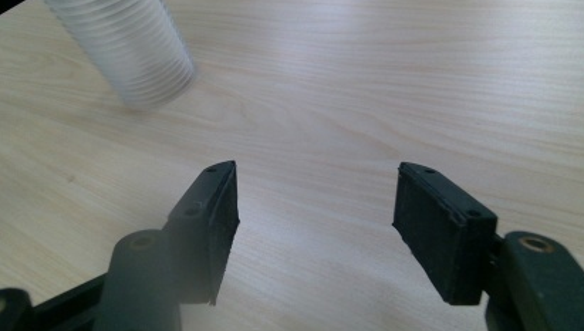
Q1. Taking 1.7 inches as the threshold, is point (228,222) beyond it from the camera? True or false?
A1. True

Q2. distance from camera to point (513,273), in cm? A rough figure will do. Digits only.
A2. 6

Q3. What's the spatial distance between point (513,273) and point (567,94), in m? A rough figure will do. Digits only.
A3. 0.18

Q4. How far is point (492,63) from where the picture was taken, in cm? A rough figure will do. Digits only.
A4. 21

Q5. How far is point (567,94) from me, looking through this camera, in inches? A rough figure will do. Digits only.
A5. 7

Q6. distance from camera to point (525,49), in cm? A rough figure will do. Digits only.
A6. 22

